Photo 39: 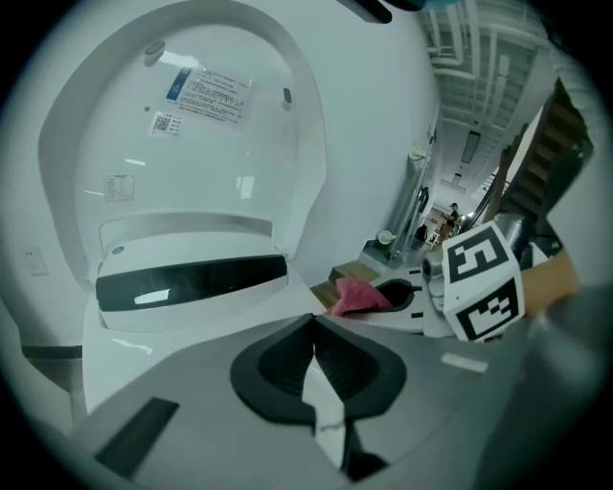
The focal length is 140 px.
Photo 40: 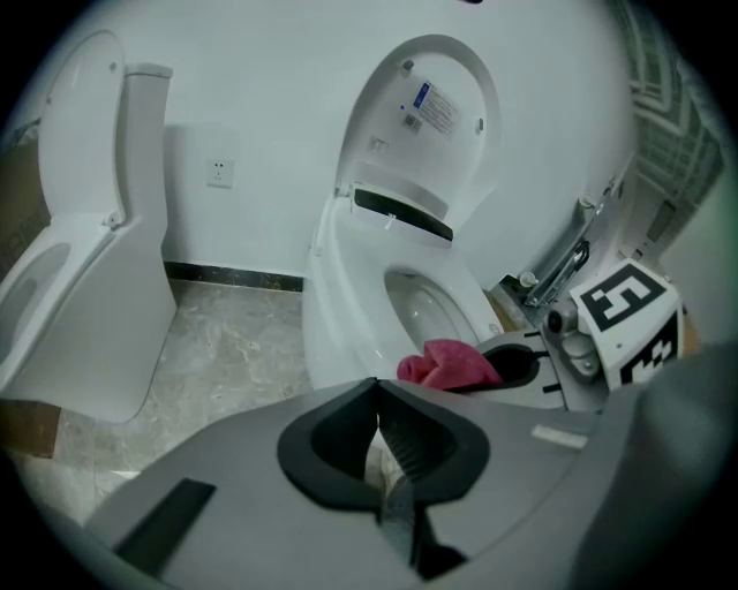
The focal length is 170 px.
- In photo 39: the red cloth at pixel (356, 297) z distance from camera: 159 millimetres.
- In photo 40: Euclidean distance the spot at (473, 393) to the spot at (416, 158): 500 millimetres.
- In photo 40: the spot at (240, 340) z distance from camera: 514 millimetres.
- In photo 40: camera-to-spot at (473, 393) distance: 115 millimetres.
